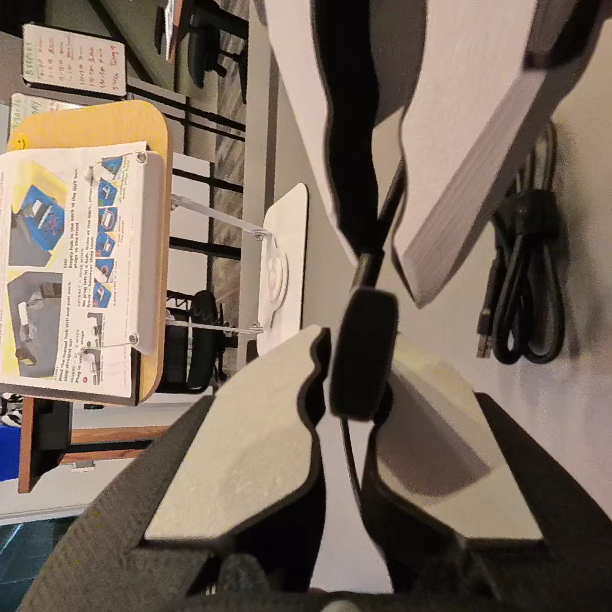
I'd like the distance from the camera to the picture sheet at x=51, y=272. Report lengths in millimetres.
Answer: 495 millimetres
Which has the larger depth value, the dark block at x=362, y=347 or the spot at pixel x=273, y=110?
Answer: The spot at pixel x=273, y=110
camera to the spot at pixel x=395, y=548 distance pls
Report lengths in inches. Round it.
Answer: 3 inches
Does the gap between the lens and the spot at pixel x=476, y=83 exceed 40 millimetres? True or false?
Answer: True
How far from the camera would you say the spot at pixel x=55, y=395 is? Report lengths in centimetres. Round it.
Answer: 48 centimetres
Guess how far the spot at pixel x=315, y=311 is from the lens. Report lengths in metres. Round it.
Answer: 0.44 metres
